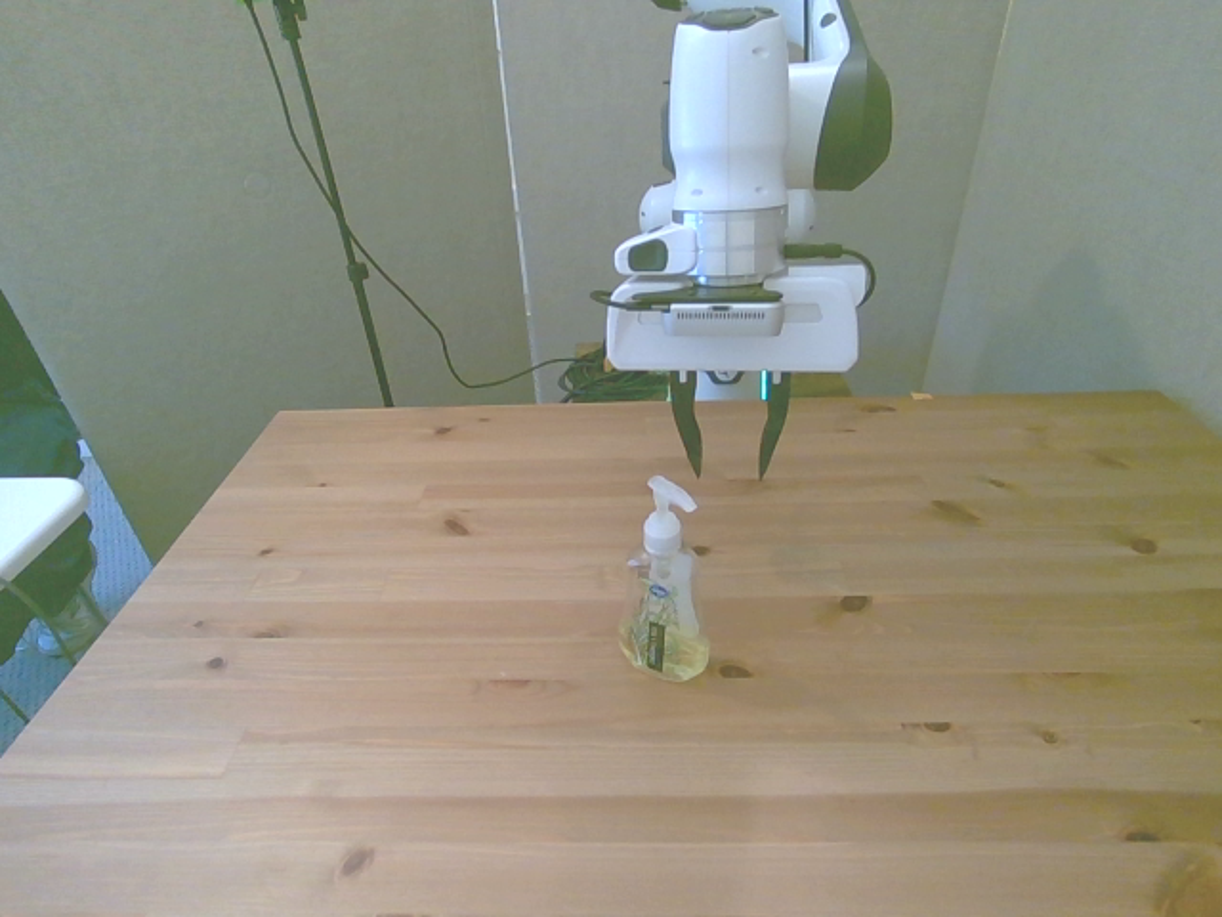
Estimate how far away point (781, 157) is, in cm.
52.9
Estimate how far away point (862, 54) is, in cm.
58.2
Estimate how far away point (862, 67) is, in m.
0.564
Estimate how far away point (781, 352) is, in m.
0.579
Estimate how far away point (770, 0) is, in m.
0.678
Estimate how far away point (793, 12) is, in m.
0.671
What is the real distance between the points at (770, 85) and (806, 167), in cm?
10.3
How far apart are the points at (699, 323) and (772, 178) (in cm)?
11.7
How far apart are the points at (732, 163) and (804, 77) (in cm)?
12.3
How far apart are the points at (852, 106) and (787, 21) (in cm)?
18.5
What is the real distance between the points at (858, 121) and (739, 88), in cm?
12.0
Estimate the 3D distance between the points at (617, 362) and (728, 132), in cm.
19.2
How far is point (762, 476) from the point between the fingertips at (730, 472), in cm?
3.0
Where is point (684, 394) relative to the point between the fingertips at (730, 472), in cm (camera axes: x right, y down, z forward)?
-4.2, -6.5, -3.0
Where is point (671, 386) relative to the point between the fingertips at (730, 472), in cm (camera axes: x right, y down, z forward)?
-5.3, -7.1, -3.0
